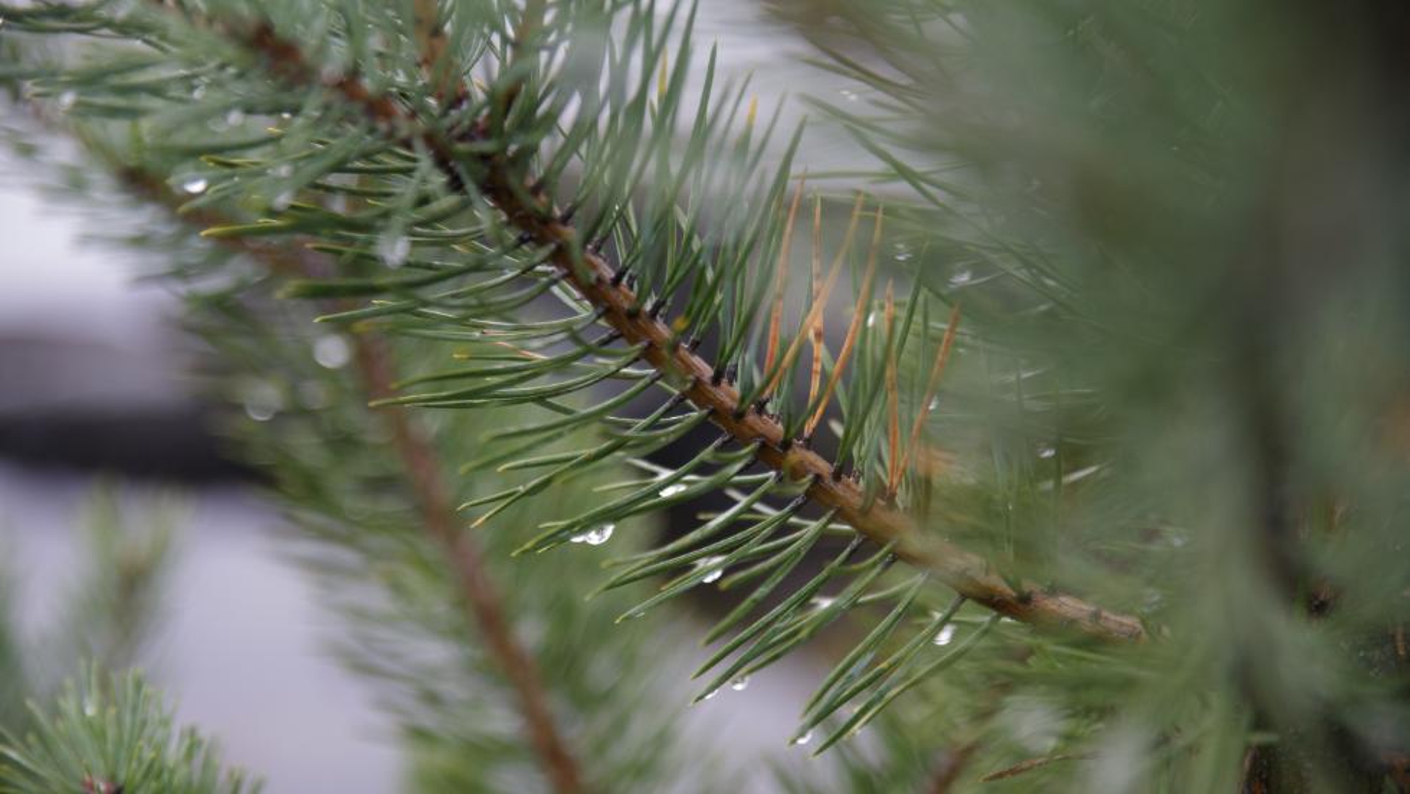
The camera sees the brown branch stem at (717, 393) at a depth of 291 millimeters.
